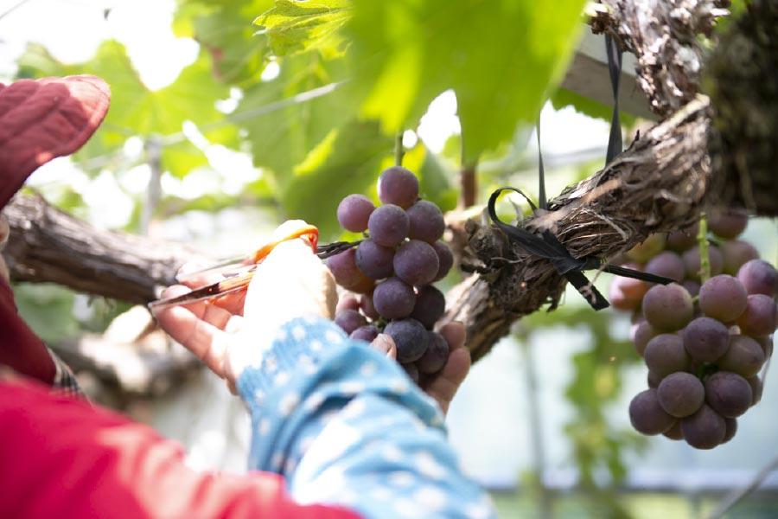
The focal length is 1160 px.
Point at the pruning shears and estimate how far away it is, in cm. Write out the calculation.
Location: (249, 265)
Edge pixels: (149, 307), (356, 243)
Apparent size = √((356 - 149)² + (307 - 243)²) = 217 px
Real size ≈ 16.5 cm
Distance from the camera = focal length × real size / apparent size = 1160 × 16.5 / 217 = 88.2 cm
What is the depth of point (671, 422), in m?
0.994
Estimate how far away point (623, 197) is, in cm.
80.8
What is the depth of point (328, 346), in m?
0.736
